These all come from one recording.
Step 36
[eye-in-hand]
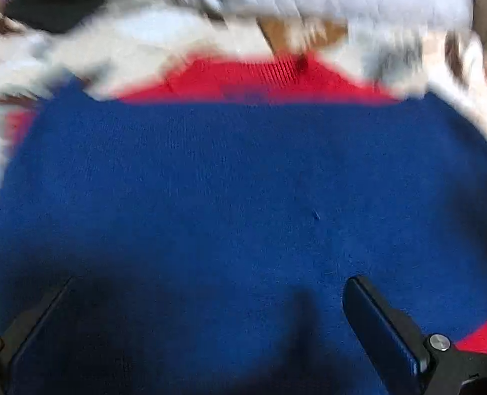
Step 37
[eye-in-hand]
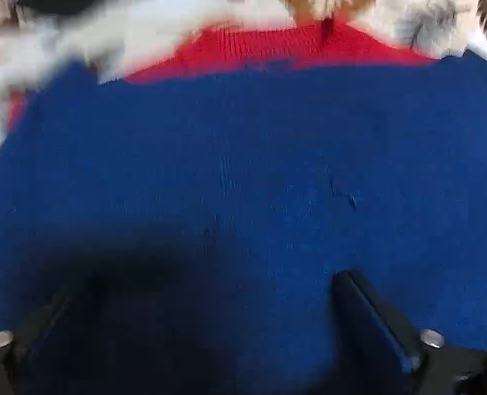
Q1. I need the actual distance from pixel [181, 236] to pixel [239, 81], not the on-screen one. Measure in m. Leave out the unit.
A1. 0.113

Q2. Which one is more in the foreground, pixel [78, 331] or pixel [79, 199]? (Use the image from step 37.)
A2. pixel [78, 331]

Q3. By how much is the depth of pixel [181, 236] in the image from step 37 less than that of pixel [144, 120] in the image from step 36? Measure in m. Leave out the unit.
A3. 0.080

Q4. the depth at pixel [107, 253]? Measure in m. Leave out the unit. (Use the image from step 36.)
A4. 0.132

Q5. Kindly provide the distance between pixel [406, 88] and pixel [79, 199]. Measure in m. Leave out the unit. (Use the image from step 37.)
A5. 0.203

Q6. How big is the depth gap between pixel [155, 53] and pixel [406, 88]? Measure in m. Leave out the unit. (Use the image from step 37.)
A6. 0.066

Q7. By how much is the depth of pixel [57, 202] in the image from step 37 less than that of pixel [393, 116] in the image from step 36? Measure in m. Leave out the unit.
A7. 0.117

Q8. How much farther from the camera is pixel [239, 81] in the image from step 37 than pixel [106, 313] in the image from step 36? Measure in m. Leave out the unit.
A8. 0.065

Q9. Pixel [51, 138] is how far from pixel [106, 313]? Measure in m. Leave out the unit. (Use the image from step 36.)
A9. 0.114

